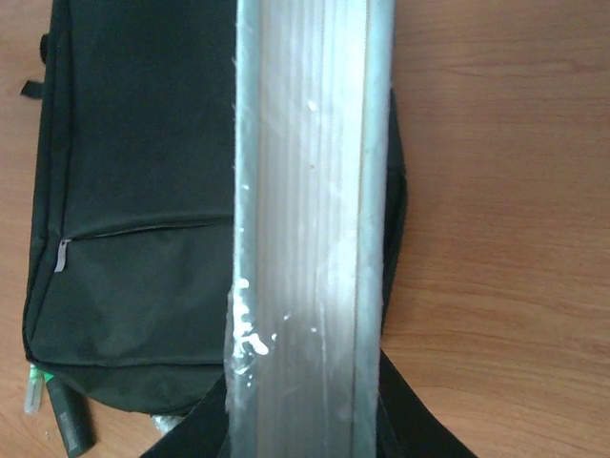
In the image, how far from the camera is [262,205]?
6.1 cm

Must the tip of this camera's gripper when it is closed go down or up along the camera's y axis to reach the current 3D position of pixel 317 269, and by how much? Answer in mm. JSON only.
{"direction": "up", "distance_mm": 27}

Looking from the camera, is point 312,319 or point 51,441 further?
point 51,441

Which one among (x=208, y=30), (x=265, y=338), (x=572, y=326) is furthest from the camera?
(x=208, y=30)

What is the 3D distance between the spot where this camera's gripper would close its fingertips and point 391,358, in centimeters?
18.3

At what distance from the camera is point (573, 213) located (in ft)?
0.789

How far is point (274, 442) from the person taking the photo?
0.063 m

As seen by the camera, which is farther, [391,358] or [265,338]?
[391,358]

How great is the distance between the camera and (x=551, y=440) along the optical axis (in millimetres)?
216

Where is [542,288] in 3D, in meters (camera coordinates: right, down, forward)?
(0.152, 0.038, 0.236)

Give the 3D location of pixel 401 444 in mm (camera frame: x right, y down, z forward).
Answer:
(13, 30, 51)

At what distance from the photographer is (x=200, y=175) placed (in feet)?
0.953

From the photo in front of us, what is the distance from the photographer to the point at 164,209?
300 mm

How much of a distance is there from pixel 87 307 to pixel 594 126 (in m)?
0.411

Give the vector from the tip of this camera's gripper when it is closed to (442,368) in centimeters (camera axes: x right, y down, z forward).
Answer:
(9.0, 5.9, 15.0)

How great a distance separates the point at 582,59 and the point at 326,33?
29.3 centimetres

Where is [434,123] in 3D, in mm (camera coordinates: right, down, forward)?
(100, -82, 290)

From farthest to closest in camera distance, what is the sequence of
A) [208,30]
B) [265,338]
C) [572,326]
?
[208,30] > [572,326] > [265,338]

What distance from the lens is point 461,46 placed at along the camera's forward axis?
298 mm

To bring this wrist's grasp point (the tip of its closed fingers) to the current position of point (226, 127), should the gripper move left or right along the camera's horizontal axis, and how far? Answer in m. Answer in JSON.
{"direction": "left", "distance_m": 0.062}

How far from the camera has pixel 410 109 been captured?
30.0 centimetres

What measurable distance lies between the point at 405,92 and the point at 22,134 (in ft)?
1.620

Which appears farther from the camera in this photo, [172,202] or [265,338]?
[172,202]

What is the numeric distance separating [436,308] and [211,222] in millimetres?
173

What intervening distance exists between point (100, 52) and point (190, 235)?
0.228 metres

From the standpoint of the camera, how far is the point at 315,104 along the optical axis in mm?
61

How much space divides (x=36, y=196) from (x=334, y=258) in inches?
15.91
